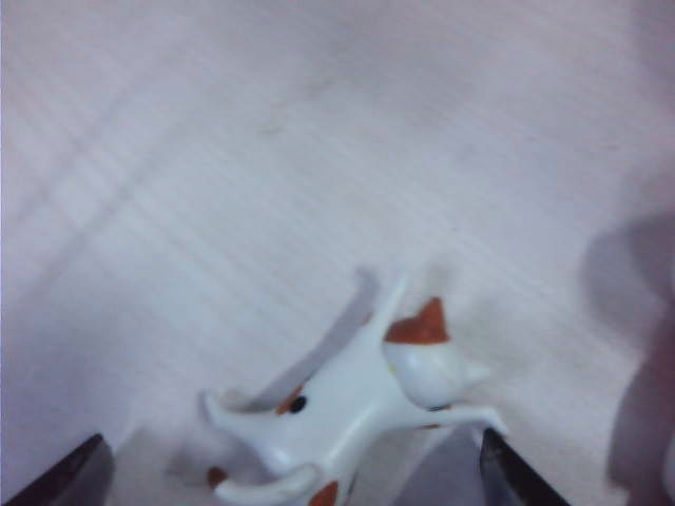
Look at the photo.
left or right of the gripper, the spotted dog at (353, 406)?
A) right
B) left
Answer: A
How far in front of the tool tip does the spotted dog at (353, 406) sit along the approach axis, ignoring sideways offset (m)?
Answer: 0.005 m
